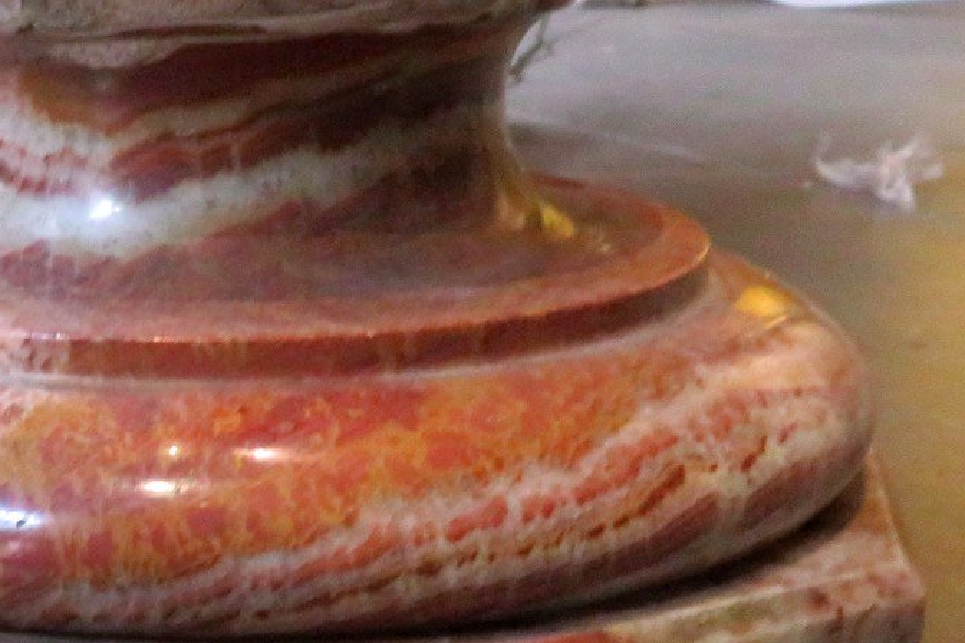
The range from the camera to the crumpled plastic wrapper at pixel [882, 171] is 117 centimetres.
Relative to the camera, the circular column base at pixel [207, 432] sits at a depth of 72 centimetres.
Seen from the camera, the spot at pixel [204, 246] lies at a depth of 77 centimetres.
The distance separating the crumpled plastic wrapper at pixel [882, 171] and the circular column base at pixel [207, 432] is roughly 54 centimetres.
